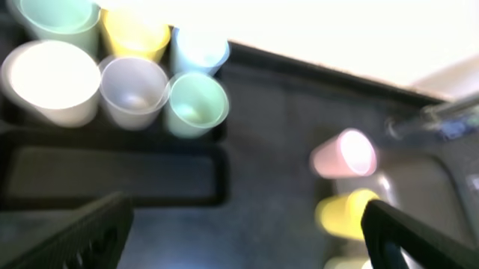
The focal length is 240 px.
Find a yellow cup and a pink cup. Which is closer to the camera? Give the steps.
Yellow cup: pixel (137, 36), depth ≈ 30.6 cm
Pink cup: pixel (343, 158), depth ≈ 38.2 cm
Comparison: 30.6 < 38.2
Closer to the camera: yellow cup
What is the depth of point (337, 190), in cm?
47.1
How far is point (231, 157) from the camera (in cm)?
39.5
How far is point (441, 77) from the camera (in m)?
0.590
